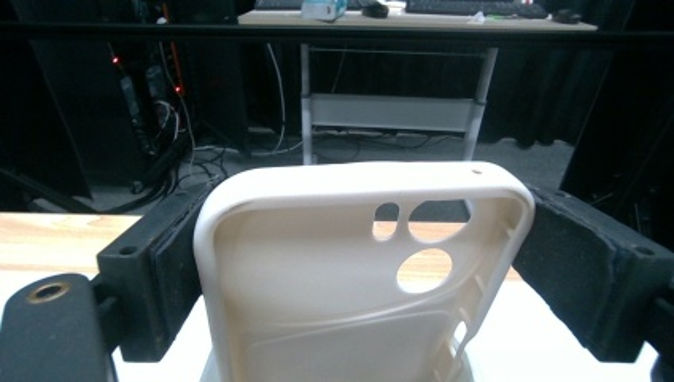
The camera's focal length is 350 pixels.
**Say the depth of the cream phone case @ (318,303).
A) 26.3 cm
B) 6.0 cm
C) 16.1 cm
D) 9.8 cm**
D

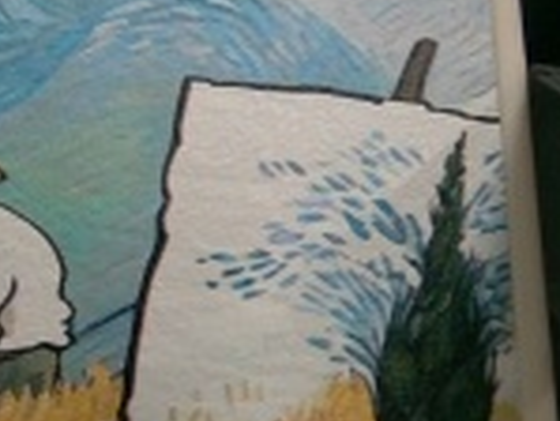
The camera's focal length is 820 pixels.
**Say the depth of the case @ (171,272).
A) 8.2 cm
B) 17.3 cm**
A

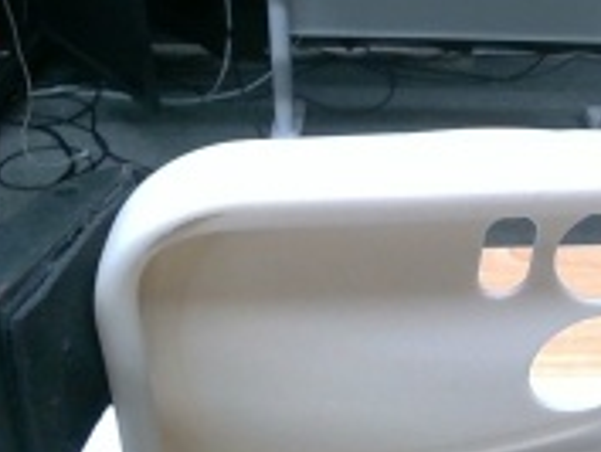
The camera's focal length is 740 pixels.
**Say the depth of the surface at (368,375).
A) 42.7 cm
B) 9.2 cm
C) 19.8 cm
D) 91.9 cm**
B

